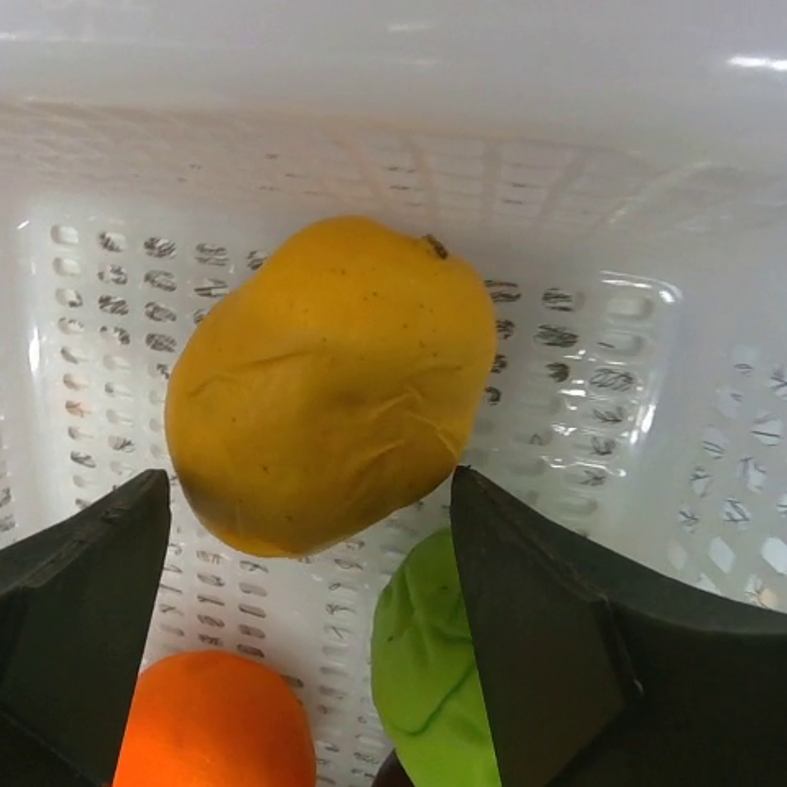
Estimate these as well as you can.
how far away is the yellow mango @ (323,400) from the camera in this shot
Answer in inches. Looks like 5.0in.
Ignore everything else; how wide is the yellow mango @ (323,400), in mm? Around 80mm across.
